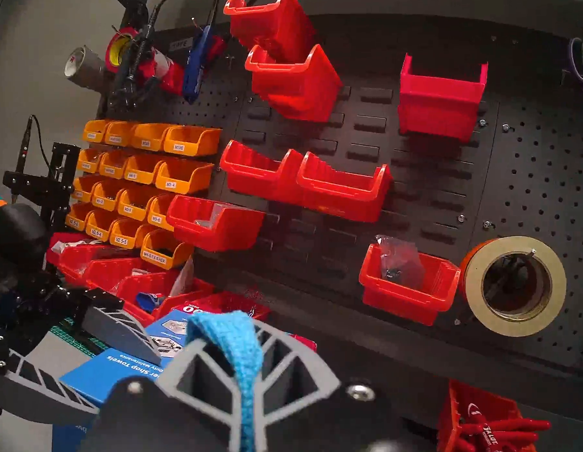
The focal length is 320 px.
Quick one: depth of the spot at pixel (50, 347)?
469 millimetres
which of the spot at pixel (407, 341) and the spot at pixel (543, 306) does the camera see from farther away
The spot at pixel (407, 341)
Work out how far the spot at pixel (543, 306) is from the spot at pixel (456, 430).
171 millimetres
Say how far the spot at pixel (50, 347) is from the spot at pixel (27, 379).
447 millimetres
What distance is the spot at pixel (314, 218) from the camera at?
574 millimetres
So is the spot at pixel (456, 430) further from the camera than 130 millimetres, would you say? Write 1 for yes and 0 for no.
1
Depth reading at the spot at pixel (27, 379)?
141 millimetres
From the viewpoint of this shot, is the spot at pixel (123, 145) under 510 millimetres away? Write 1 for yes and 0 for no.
0
